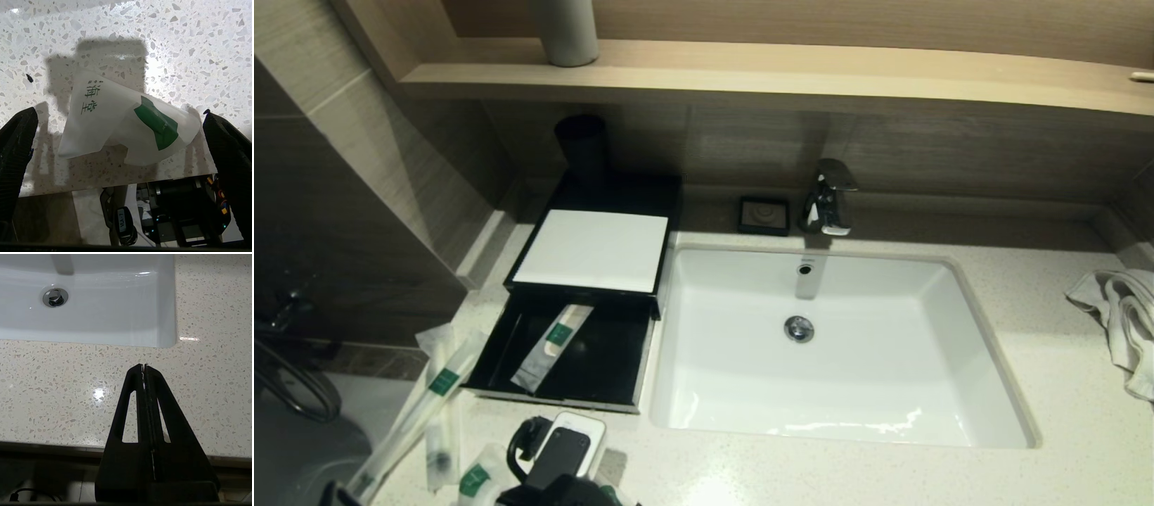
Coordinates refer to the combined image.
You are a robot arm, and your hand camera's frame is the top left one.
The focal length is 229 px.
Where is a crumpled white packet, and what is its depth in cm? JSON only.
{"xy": [123, 123], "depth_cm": 11.7}
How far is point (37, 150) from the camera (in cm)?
16.6
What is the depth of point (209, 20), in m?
0.141
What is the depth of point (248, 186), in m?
0.089
